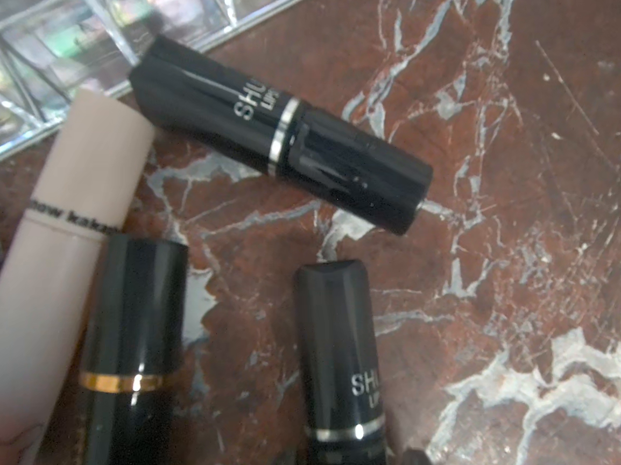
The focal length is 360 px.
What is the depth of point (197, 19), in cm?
10.5
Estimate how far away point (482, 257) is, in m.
0.112
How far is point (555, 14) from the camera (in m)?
0.122
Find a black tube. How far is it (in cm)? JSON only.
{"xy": [194, 97], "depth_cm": 8.6}
